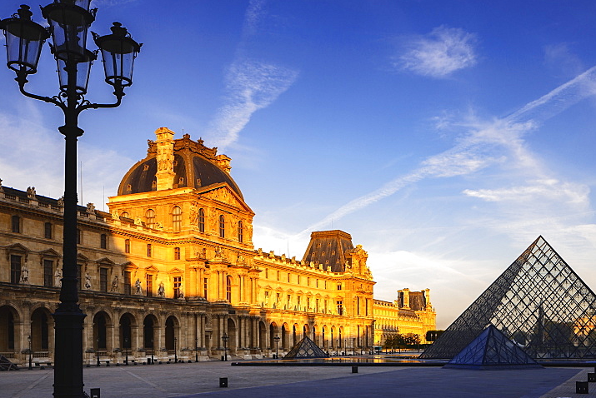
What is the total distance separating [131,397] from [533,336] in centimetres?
3921

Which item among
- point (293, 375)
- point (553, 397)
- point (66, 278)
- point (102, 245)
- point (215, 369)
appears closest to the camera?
point (66, 278)

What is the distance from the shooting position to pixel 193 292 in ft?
250

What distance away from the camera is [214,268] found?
78272 mm

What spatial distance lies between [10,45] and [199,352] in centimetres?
6708

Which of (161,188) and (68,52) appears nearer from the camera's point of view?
(68,52)

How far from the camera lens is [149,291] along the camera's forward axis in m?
74.3

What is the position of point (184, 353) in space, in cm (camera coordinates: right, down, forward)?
(-1145, 1562, 7205)

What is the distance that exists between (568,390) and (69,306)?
806 inches

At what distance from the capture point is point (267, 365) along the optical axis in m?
52.3

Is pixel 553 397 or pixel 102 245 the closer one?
pixel 553 397

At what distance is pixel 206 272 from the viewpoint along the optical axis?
256 feet

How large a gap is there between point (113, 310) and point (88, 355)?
5605 millimetres

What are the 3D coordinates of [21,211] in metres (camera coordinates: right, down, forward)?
(-22.69, 1.07, 58.58)

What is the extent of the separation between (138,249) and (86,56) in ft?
217

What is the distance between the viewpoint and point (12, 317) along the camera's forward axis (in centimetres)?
5540

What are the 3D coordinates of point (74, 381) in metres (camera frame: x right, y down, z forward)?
(-2.40, 1.96, 7.64)

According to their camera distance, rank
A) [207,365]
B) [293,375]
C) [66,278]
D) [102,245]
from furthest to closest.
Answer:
[102,245]
[207,365]
[293,375]
[66,278]

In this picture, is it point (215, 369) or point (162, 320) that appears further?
point (162, 320)

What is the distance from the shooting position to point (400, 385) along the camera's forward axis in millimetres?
27843

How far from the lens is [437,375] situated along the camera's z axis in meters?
34.7

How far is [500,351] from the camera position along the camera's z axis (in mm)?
41724

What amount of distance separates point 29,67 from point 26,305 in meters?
48.3
